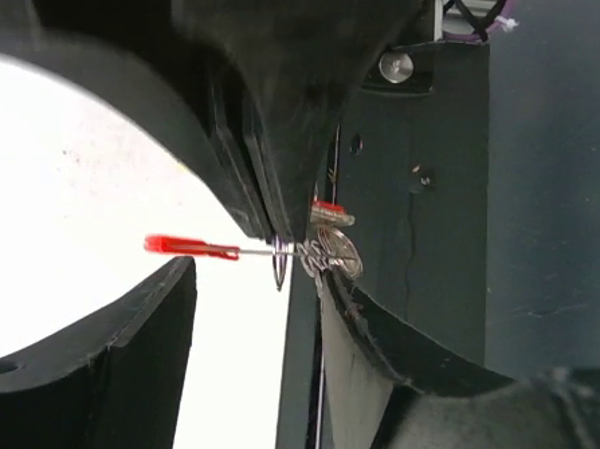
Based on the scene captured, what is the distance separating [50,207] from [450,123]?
354 mm

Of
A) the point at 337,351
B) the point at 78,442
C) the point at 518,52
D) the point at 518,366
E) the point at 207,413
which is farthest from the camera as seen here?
the point at 518,52

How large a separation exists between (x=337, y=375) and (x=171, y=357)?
1.56 inches

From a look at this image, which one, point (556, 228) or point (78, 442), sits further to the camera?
point (556, 228)

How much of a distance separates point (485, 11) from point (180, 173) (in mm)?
319

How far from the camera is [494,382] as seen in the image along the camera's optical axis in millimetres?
72

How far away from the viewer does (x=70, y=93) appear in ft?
1.469

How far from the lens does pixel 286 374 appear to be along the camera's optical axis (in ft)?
1.414

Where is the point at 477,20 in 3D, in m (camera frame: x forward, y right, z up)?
(0.491, 0.164, 0.189)

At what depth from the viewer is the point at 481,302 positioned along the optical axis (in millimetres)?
454

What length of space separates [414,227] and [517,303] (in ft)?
0.358

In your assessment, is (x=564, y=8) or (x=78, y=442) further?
(x=564, y=8)

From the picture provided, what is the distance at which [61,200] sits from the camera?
1.426ft

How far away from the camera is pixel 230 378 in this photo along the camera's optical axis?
0.427 meters

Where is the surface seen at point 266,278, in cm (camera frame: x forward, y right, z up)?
(44.1, -2.8, -4.5)

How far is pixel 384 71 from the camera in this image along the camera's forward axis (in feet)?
1.541

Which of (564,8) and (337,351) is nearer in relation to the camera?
(337,351)

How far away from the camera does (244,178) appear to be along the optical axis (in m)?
0.111

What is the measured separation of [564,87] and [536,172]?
0.286ft

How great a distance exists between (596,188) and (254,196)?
17.90 inches

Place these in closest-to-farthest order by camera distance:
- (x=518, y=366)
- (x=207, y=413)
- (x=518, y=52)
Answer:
1. (x=207, y=413)
2. (x=518, y=366)
3. (x=518, y=52)

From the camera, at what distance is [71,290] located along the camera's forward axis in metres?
0.425

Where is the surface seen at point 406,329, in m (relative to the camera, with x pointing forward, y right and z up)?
(0.098, 0.019, -0.019)
